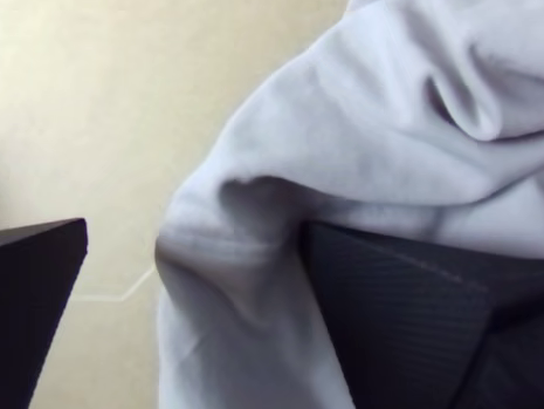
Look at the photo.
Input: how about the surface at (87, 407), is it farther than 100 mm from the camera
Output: yes
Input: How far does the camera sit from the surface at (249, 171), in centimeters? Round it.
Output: 10 cm
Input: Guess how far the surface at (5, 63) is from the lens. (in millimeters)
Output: 185 mm
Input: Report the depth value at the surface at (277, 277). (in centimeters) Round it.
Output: 11 cm
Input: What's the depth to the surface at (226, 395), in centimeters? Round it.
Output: 11 cm
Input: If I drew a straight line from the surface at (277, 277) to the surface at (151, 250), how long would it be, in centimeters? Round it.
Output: 5 cm
